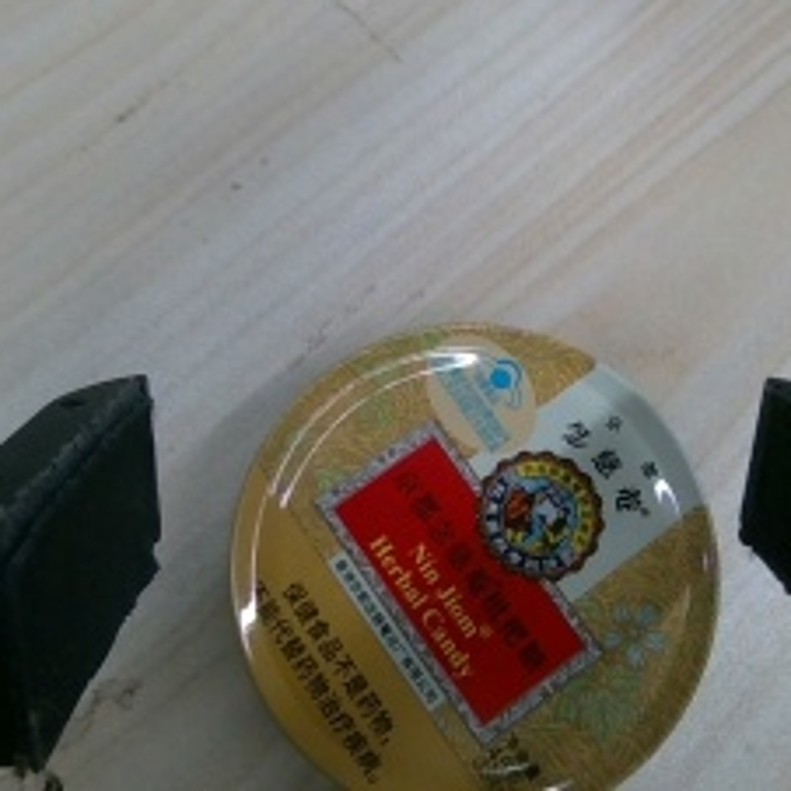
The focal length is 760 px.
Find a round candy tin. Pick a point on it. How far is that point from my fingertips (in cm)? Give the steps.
Where the fingertips would meet: pixel (450, 421), depth ~ 11.4 cm
Round candy tin: pixel (474, 554), depth ~ 10.7 cm
Ahead = object depth - fingertip depth = 10.7 - 11.4 = -0.7 cm
Right of the fingertips ~ 0.3 cm
Down from the fingertips ~ 1.8 cm
Straight-line distance = sqrt(ahead**2 + right**2 + down**2) = sqrt((-0.7)**2 + 0.3**2 + 1.8**2) = 2.0 cm
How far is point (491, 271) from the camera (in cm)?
14.0
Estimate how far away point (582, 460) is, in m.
0.110
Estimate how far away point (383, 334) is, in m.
0.138
